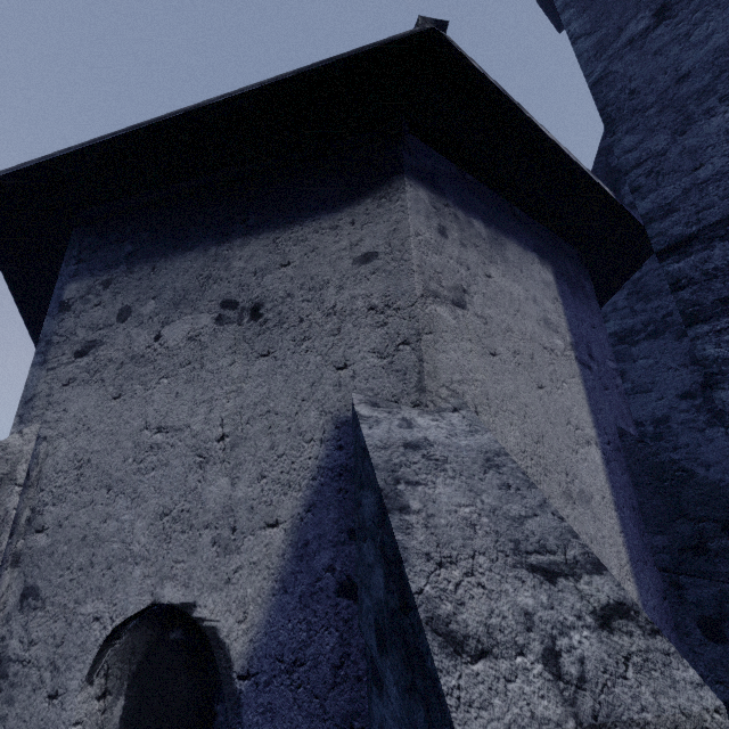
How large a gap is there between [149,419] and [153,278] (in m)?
1.25

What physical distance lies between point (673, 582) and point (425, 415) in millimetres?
2831

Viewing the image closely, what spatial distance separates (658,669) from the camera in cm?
95

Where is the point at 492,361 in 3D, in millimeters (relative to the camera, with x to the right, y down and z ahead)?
(919, -20, 2613)

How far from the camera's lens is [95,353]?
2.96 metres

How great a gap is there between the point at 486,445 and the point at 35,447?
10.8 ft

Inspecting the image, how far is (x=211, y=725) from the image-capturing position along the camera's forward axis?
1.98m

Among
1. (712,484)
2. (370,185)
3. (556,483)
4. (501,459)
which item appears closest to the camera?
(501,459)

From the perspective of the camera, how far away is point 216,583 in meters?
2.07

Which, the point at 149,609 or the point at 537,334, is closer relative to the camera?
the point at 149,609

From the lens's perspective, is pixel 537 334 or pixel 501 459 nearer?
pixel 501 459

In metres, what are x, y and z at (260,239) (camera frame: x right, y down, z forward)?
(-0.83, -0.99, 2.89)

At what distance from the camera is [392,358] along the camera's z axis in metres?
2.25

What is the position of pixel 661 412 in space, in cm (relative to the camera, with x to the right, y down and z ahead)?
(411, 67, 505)

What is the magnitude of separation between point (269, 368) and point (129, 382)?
1183 millimetres

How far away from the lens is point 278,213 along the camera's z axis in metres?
2.94

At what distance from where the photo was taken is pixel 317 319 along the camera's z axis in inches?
98.1

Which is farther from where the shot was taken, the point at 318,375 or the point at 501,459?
the point at 318,375

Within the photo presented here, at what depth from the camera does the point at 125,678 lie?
2145mm

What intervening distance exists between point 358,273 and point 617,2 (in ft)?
14.9

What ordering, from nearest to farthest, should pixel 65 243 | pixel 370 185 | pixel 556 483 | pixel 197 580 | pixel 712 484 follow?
pixel 197 580
pixel 556 483
pixel 370 185
pixel 712 484
pixel 65 243

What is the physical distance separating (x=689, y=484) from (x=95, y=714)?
451 cm

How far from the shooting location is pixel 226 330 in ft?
8.78
